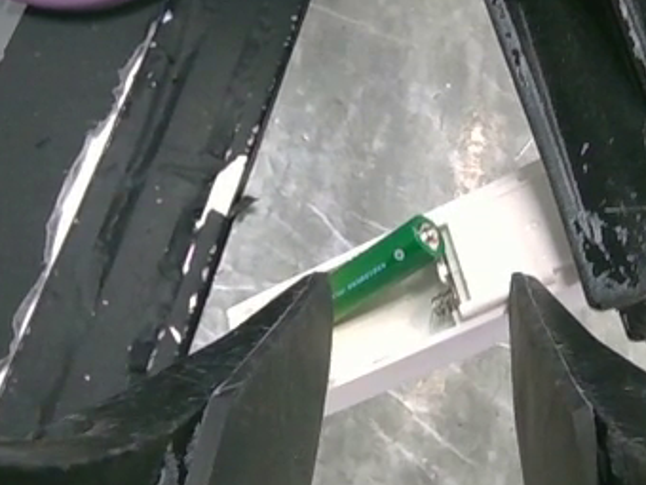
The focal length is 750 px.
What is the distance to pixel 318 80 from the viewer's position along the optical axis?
0.376 m

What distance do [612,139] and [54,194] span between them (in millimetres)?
269

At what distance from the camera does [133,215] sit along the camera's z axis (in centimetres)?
34.8

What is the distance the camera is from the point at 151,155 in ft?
1.167

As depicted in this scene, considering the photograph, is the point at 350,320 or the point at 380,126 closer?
the point at 350,320

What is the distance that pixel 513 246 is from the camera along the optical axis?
0.151m

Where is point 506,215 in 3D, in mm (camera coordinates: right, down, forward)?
(39, -6, 154)

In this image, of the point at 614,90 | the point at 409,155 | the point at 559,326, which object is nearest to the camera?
the point at 559,326

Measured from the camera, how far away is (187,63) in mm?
369

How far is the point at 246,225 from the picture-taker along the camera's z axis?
13.91 inches

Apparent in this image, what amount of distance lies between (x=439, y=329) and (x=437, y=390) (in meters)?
0.191

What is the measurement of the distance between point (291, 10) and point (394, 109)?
0.241ft

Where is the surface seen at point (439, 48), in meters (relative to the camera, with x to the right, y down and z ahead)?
(0.062, -0.103, 0.388)

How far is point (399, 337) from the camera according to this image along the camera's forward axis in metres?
0.163

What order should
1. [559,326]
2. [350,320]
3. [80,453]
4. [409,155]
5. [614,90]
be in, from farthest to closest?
[409,155]
[350,320]
[614,90]
[559,326]
[80,453]

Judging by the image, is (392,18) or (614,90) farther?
(392,18)

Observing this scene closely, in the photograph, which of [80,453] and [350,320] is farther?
[350,320]

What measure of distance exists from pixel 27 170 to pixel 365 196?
0.149m

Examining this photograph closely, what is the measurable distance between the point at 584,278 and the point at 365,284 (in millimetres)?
49

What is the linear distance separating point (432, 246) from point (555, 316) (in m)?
0.047

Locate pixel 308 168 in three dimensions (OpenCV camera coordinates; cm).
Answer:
(-0.6, -3.6, 36.3)

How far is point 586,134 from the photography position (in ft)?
0.456

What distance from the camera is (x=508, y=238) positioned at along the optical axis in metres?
0.152
